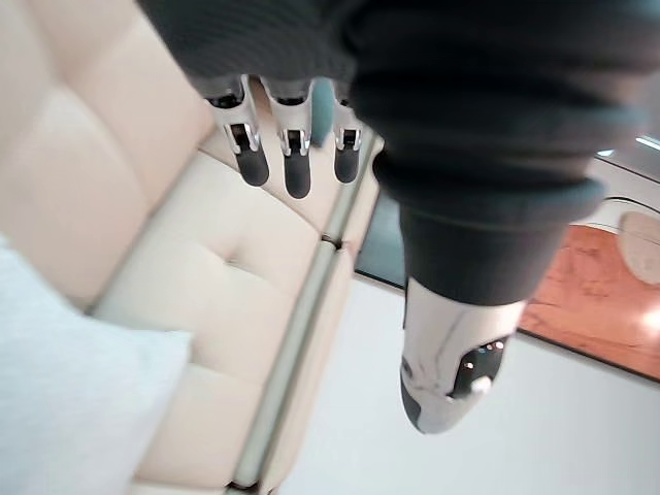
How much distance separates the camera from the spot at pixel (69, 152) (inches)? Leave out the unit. 15.3
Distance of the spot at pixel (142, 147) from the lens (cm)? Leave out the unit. 50.4
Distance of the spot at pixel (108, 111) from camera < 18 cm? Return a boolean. False
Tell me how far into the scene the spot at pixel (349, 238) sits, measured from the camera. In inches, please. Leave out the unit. 31.3
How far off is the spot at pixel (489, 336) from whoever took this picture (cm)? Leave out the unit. 11.6
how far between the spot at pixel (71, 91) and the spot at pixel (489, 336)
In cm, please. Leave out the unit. 49.3
